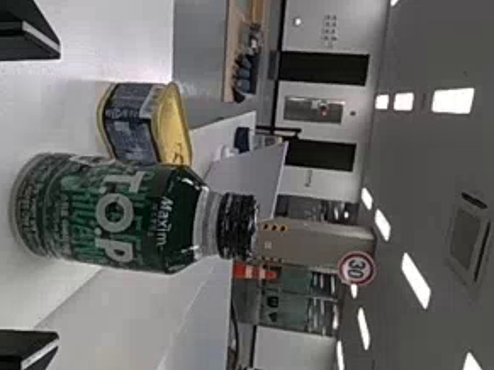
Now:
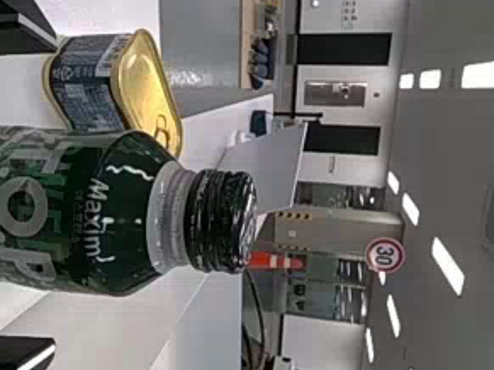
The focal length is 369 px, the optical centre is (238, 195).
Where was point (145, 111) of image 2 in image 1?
[169, 141]
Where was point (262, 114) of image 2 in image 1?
[245, 131]
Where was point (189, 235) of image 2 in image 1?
[220, 234]
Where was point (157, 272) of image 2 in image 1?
[194, 259]
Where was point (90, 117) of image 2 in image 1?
[130, 146]
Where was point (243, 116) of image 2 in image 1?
[228, 132]
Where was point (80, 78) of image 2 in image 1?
[127, 118]
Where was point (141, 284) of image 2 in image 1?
[183, 266]
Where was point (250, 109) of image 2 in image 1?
[235, 126]
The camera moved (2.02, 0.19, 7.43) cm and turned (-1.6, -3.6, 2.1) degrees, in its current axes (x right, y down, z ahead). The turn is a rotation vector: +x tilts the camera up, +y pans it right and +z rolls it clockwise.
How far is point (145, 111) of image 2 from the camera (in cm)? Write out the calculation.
Same point in image 1: (169, 141)
Lens distortion: small
Corrected for the turn = (169, 141) rotated by (1.6, 3.6, -2.1) degrees = (190, 133)
Disparity in x = 190 − 145 = 45 px
Pixels from centre = 190 − 238 = -48 px
Depth = (focal length × move right − pixels from centre × move ahead) ÷ disparity = (369 × 2.02 − (-48) × 7.43) ÷ 45 = (745.38 − (-356.64)) ÷ 45 = 1102.02 ÷ 45 = 24.5 cm
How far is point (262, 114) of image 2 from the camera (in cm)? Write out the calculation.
Same point in image 1: (245, 131)
Lens distortion: small
Corrected for the turn = (245, 131) rotated by (1.6, 3.6, -2.1) degrees = (266, 119)
Disparity in y = 119 − 114 = 5 px, too small to triangulate
Depth ≈ 133.0 cm
